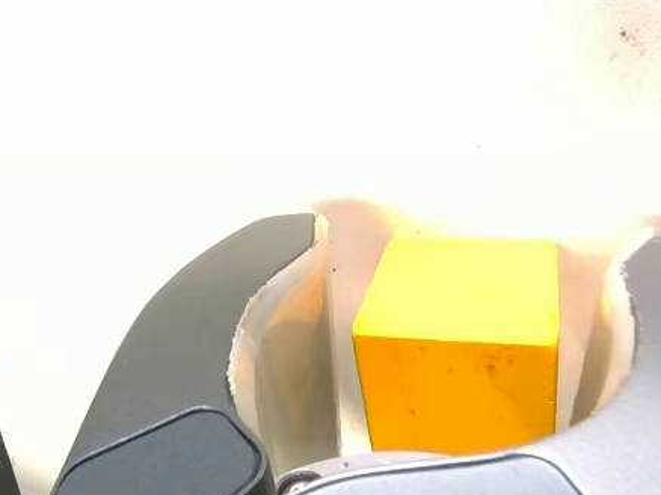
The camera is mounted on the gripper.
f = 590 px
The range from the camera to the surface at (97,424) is 7 cm.
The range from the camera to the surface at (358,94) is 14 cm.
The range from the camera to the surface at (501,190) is 14 cm.
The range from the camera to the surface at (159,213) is 17 cm.
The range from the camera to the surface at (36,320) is 21 cm.
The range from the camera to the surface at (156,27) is 14 cm.
